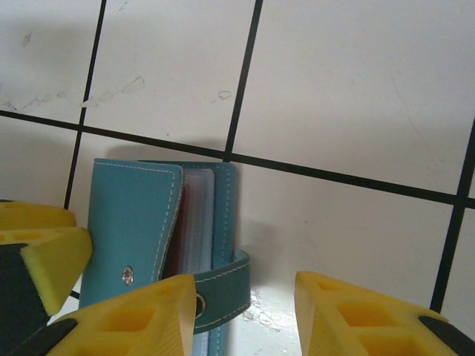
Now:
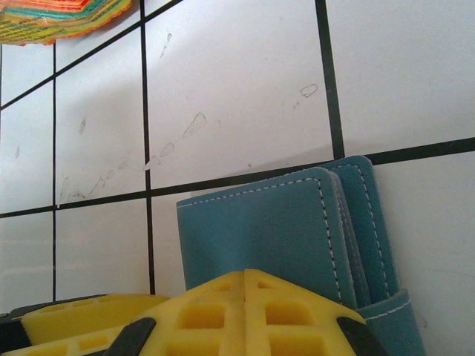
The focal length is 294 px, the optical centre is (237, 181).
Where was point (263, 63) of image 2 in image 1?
[200, 58]
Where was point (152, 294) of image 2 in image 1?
[65, 208]
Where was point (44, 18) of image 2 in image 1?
out of view
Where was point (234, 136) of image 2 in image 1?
[162, 108]
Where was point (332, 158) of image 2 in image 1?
[223, 149]
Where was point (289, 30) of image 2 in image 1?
[225, 41]
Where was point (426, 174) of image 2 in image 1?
[273, 180]
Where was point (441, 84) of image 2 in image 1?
[300, 125]
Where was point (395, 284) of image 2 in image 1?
[231, 241]
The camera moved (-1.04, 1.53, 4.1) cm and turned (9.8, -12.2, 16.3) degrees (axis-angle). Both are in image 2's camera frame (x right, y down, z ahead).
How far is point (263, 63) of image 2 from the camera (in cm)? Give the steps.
Same point in image 1: (200, 58)
Lens distortion: small
With the camera's turn undone = (200, 58) rotated by (-9.8, 12.2, -16.3) degrees = (238, 120)
Disparity in y = 120 - 63 = 57 px
Pixels from centre = 120 - 181 = -61 px
Depth = (focal length × move down - pixels from centre × move ahead) / disparity = (294 × 1.53 - (-61) × 4.1) / 57 = (449.82 - (-250.1)) / 57 = 699.92 / 57 = 12.3 cm
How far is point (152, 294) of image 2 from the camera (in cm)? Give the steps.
Same point in image 1: (65, 208)
Lens distortion: small
With the camera's turn undone = (65, 208) rotated by (-9.8, 12.2, -16.3) degrees = (155, 292)
Disparity in x = 155 - 152 = 3 px, too small to triangulate
Depth ≈ 15.0 cm
